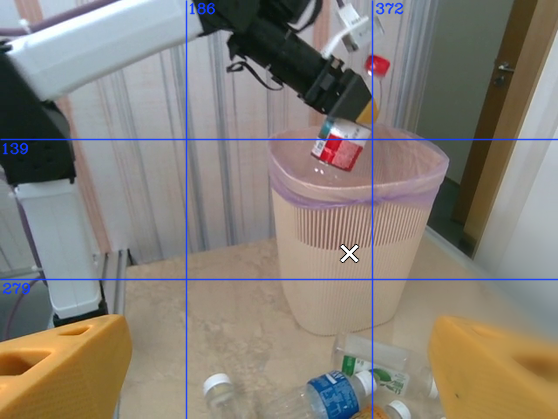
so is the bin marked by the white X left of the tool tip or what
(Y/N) N
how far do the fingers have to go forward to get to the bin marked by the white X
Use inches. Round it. 13 in
